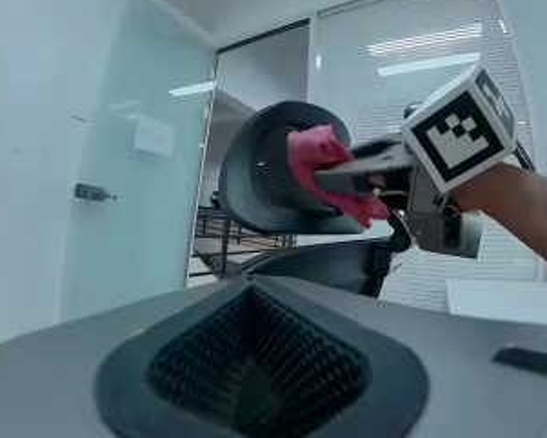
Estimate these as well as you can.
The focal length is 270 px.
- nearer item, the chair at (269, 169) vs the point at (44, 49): the chair at (269, 169)
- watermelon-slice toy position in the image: no watermelon-slice toy in view
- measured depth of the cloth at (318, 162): 29 centimetres
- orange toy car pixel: can't see any orange toy car
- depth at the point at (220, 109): 204 centimetres
